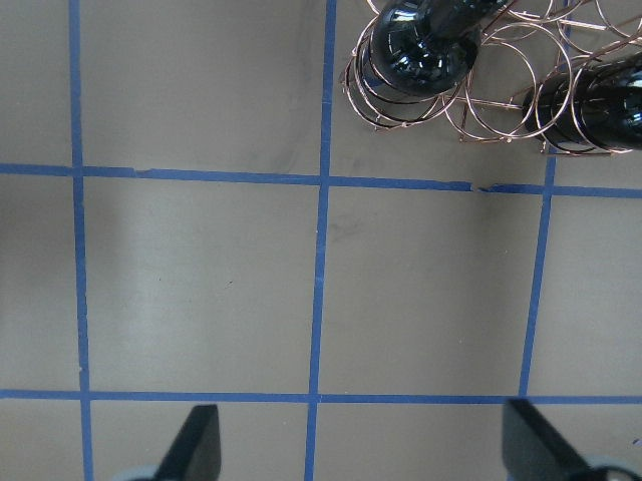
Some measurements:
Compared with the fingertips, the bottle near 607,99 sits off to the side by 19cm right.
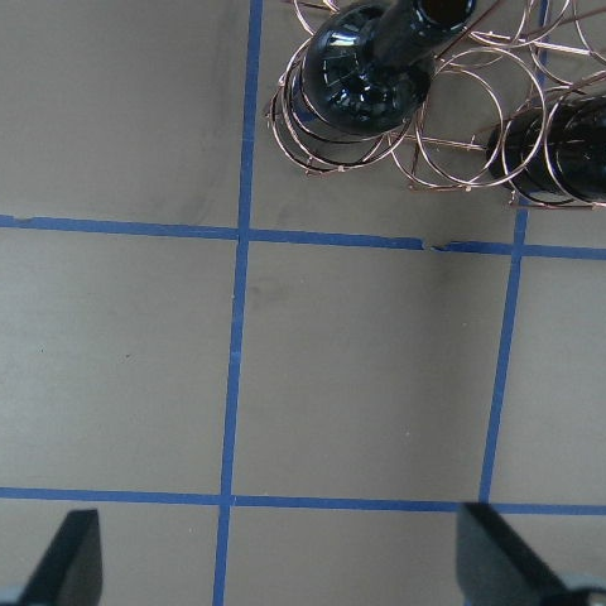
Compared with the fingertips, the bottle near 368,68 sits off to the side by 6cm right.
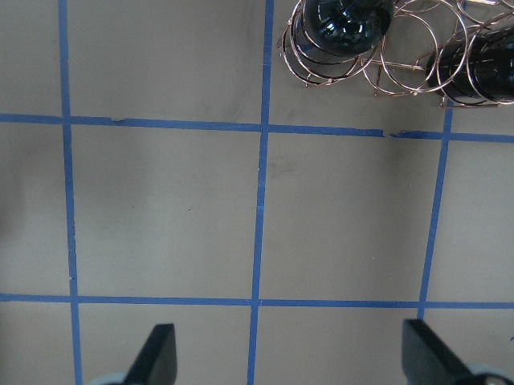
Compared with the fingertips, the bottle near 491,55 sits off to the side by 20cm right.
